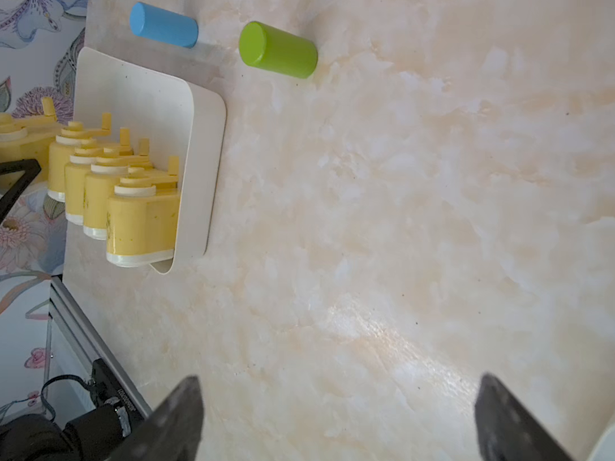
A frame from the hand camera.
1. If the robot must leave behind whichever item appears nearer the top of the photo, which of the small blue cylinder at (164,25) or the yellow sharpener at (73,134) does it take?
The yellow sharpener
2. Suppose the yellow sharpener is moved to where the green cylinder at (277,51) now sits. Which way does it go in the image, left or right?
Right
3. Hauling the green cylinder at (277,51) over to the small blue cylinder at (164,25), which side of the green cylinder at (277,51) is the leading side, right or left?
Left
4. If you moved straight from the lens to each object at the same pace, which trip, to the green cylinder at (277,51) or the yellow sharpener, would be slower?
The yellow sharpener
5. Which way should the yellow sharpener slide to reach the farther side edge of the photo, left or right?
Right
6. Would the green cylinder at (277,51) lead if the green cylinder at (277,51) and the yellow sharpener got reeled in toward the camera together?
Yes
